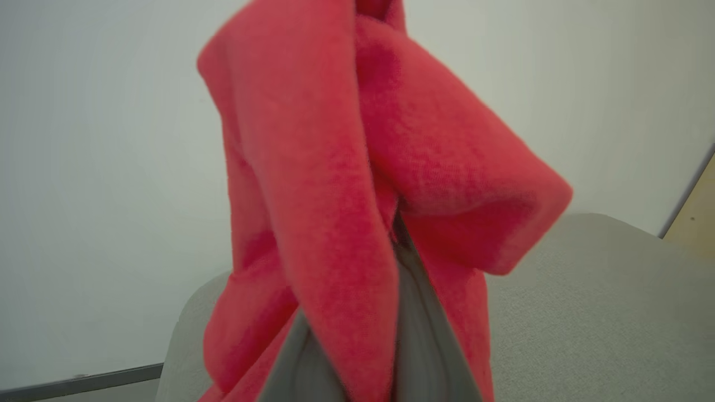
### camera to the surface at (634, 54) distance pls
468 millimeters

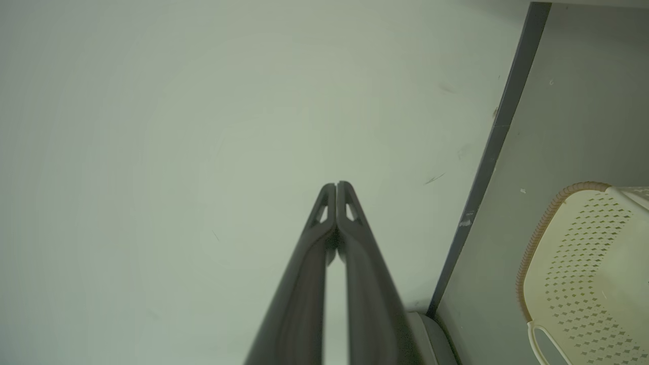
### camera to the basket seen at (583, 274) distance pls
396 millimeters

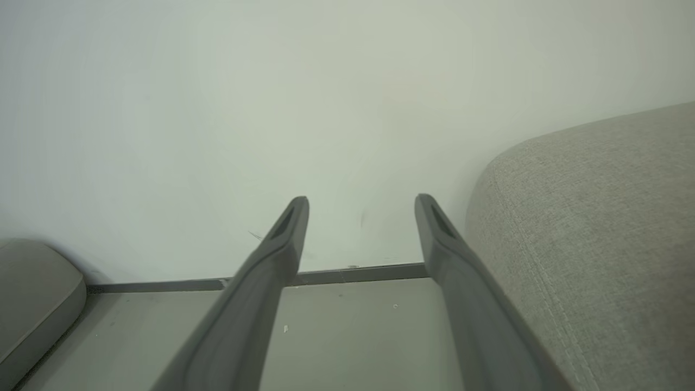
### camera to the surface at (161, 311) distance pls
757 millimeters

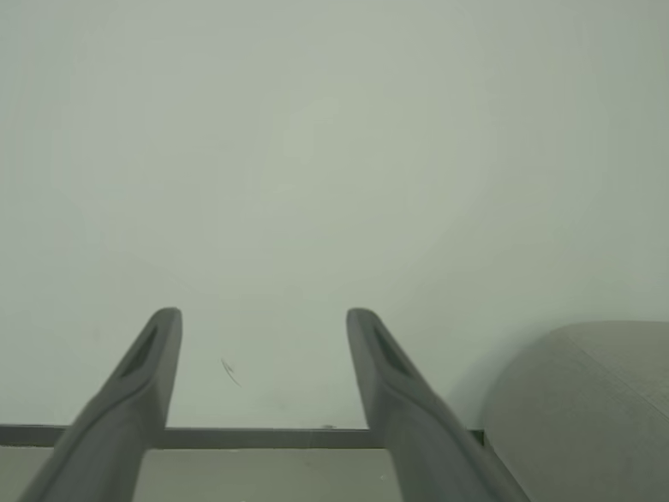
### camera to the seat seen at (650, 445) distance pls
474 millimeters

